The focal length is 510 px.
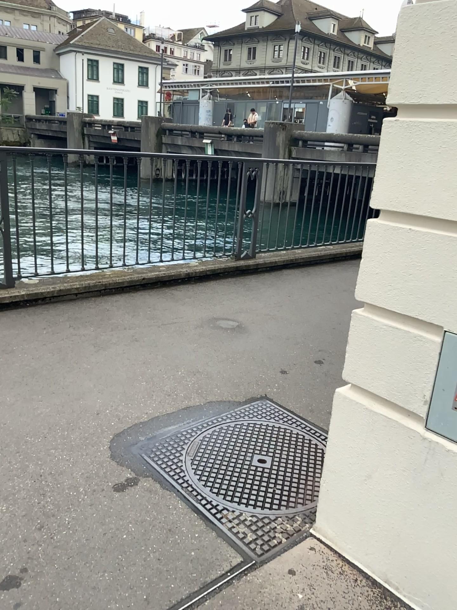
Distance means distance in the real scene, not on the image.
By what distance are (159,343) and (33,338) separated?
0.80 meters

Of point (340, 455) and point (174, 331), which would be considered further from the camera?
point (174, 331)

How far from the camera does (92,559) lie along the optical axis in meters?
1.61

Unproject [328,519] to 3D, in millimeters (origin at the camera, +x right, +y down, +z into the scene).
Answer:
(344, 754, 1734)

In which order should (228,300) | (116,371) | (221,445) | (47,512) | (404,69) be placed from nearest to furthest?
(404,69) < (47,512) < (221,445) < (116,371) < (228,300)

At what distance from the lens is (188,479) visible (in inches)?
80.4

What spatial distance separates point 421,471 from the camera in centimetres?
143

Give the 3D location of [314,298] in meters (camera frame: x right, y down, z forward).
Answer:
(0.77, 0.00, 4.53)

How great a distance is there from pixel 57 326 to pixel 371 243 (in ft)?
8.36

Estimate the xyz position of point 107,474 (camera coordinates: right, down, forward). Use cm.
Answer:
(-48, 70, 204)

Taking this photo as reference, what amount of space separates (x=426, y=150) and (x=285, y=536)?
1.32m

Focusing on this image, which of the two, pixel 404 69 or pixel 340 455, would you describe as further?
pixel 340 455

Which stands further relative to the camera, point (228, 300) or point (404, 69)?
point (228, 300)

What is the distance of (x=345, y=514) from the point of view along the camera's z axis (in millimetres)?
1680

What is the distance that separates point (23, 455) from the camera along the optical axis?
2105 millimetres

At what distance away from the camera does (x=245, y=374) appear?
3.00 metres

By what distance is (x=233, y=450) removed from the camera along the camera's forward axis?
2248 mm

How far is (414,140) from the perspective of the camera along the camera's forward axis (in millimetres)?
1321

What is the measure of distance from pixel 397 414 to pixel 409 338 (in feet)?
0.76

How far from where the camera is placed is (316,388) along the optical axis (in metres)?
2.89

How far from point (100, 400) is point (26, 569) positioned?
1054mm

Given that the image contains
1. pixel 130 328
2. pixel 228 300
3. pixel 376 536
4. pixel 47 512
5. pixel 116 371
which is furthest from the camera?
pixel 228 300

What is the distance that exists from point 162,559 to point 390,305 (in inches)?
42.4
